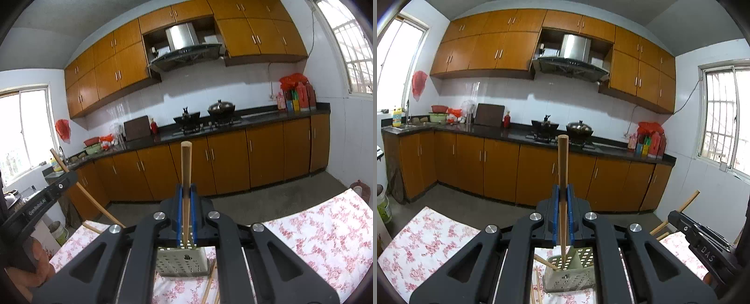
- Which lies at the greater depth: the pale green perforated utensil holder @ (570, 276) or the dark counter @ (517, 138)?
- the dark counter
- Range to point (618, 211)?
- 1.61 metres
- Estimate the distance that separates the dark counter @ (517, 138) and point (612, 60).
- 1.42 metres
